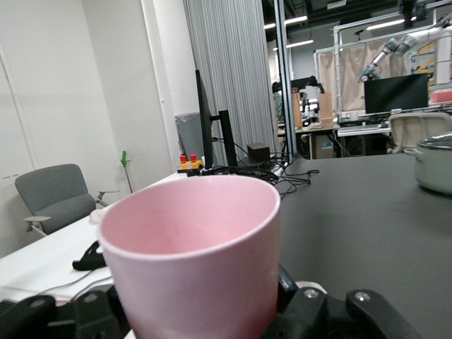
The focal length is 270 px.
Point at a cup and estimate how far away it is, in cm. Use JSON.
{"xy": [191, 244], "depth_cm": 14.3}
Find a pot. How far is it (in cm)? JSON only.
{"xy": [432, 153], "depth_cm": 76.1}
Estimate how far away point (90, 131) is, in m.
2.414
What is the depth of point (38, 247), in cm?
85.6
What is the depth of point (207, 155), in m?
0.941
